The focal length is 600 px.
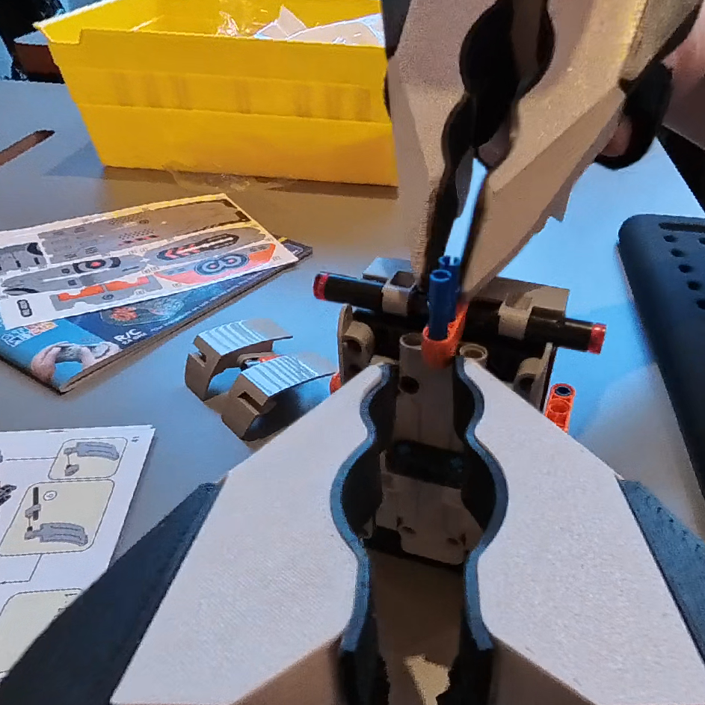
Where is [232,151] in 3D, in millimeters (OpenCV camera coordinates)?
(-87, -155, 525)

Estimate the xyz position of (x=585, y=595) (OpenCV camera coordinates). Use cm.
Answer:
(3.0, 3.1, 7.0)

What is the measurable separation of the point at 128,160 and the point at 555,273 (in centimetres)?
36.5

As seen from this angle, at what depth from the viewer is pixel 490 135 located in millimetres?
205

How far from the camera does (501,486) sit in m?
0.090

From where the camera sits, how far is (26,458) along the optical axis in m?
0.276

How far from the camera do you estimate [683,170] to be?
3.770ft

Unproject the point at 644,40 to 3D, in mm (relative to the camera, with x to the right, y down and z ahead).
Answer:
(75, -76, 152)

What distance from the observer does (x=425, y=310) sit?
0.161 m

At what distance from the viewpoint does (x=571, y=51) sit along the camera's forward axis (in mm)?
156

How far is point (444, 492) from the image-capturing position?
0.177 metres

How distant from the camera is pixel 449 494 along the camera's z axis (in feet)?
0.579

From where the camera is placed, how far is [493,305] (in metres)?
0.158
